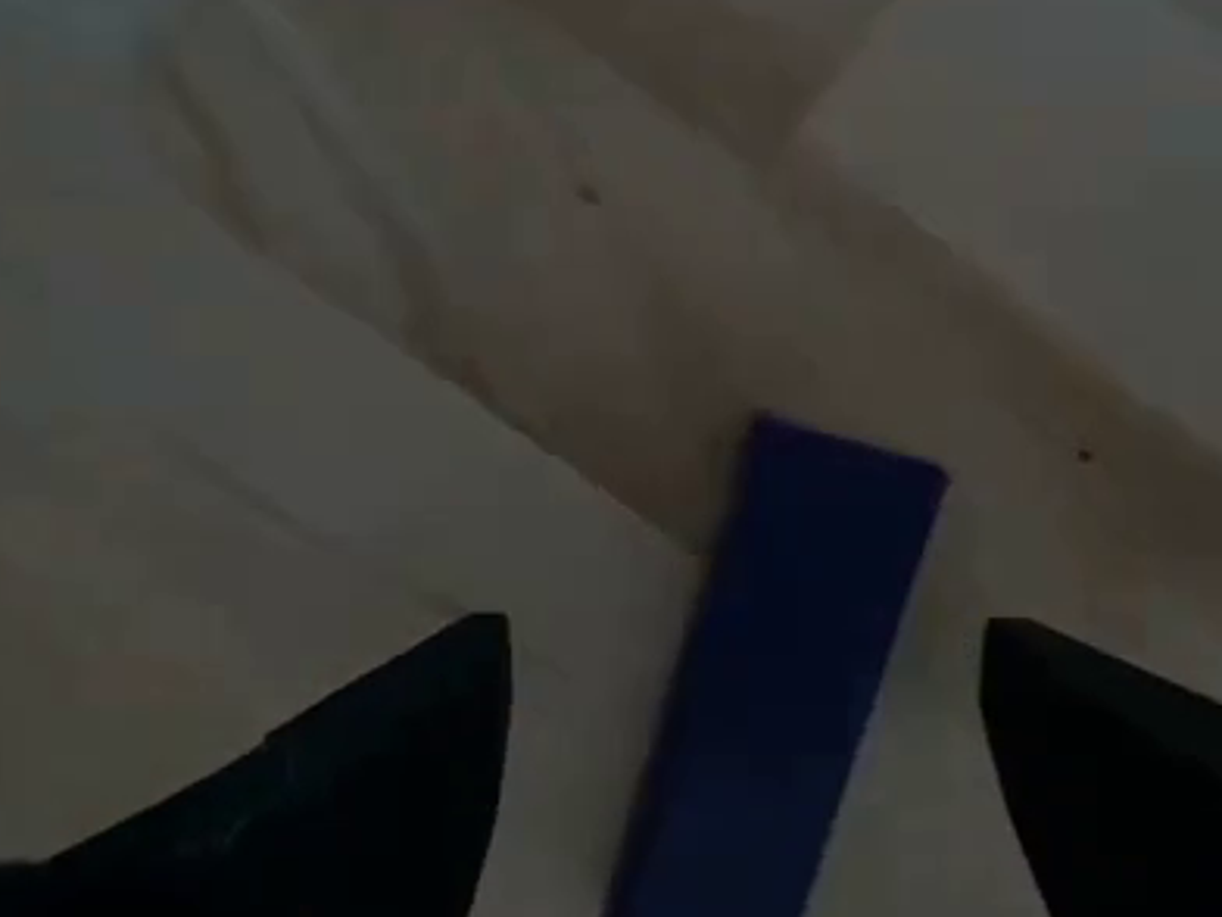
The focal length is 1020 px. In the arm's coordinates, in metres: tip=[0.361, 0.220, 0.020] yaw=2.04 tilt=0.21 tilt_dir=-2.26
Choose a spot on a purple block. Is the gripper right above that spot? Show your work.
Purple block: at (777, 700)
Spot straight below the gripper: (754, 580)
Offset right in the picture ≈ 0.003 m
Offset up in the picture ≈ -0.016 m
Picture right, in the arm's axes = (cos(yaw), sin(yaw)) = (cos(2.04), sin(2.04)) = (-0.452, 0.892)
Picture up, in the arm's axes = (-sin(yaw), cos(yaw)) = (-0.892, -0.452)
Move = offset right × picture right + offset up × picture up = 0.003 × (-0.452, 0.892) + (-0.016) × (-0.892, -0.452) = (0.013, 0.010) m
Goal = tip + move = (0.361, 0.220) + (0.013, 0.010) = (0.374, 0.230) m
Length of the move = √(0.013² + 0.010²) = 0.016 m
Lined up (within 0.02 m)? 0.016 < 0.02, so yes
